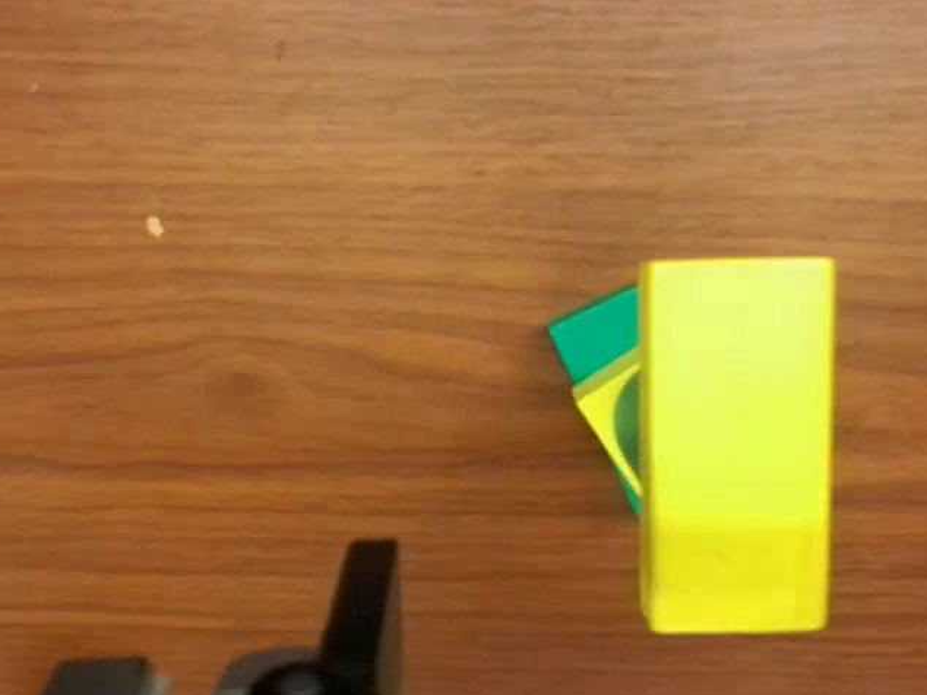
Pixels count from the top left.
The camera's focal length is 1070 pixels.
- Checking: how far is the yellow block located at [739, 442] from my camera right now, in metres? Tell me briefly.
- Looking through the camera, the yellow block located at [739, 442] is about 0.177 metres away.
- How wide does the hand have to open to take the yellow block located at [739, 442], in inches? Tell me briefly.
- To grasp the yellow block located at [739, 442], the gripper must open about 1.2 inches.
